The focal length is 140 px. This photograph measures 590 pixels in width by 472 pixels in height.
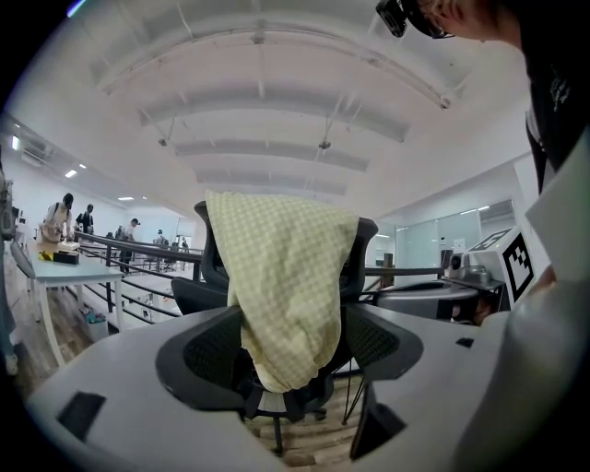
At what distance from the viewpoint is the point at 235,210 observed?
12.7 cm

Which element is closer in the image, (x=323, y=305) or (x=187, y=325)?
(x=187, y=325)

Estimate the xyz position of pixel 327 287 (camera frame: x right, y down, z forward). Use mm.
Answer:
(25, 41, 107)

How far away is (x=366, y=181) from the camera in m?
3.796

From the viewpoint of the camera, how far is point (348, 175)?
373.6 cm

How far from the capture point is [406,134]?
201.1cm

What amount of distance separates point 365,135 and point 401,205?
1688 millimetres

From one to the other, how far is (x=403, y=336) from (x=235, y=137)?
3.808 m

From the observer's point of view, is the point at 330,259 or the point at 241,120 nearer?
the point at 330,259

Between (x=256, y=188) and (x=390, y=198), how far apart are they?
4098mm

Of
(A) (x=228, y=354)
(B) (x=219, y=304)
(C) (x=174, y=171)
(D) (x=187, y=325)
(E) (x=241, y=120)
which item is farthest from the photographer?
(C) (x=174, y=171)

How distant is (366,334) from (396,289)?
8.6 centimetres

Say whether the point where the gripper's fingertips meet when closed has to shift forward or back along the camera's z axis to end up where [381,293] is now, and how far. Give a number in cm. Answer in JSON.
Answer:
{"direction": "forward", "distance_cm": 2.0}

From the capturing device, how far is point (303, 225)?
0.124 metres

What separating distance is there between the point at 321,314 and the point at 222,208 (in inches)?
5.09

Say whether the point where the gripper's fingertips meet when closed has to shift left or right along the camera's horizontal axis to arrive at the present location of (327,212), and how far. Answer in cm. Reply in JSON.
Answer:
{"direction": "right", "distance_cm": 2.3}

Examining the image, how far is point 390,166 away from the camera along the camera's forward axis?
278.7 centimetres

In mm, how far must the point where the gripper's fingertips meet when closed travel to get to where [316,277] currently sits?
21

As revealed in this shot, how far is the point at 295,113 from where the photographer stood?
209.0 centimetres

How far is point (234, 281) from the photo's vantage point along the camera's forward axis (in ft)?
0.353

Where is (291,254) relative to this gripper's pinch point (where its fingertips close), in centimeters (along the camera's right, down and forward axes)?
(-1.2, -3.7, 0.6)

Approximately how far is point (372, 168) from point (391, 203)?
1.196m

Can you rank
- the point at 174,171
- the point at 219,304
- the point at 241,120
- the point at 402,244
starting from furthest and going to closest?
1. the point at 402,244
2. the point at 174,171
3. the point at 241,120
4. the point at 219,304

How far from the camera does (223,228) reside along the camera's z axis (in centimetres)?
12.1

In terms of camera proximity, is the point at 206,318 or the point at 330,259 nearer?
the point at 206,318

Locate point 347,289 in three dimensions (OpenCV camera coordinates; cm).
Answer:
(9.6, 10.2, 24.5)

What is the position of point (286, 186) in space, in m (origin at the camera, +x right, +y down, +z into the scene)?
(-0.336, -1.660, 4.519)
